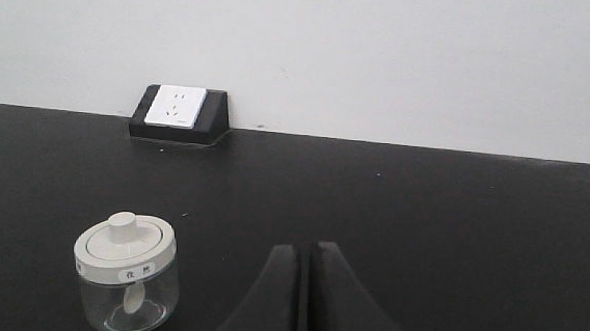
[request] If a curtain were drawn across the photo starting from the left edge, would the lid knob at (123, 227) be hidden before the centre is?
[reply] yes
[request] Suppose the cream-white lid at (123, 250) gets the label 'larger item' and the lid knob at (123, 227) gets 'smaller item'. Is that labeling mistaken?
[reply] no
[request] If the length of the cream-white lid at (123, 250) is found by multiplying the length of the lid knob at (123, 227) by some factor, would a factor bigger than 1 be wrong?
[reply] no
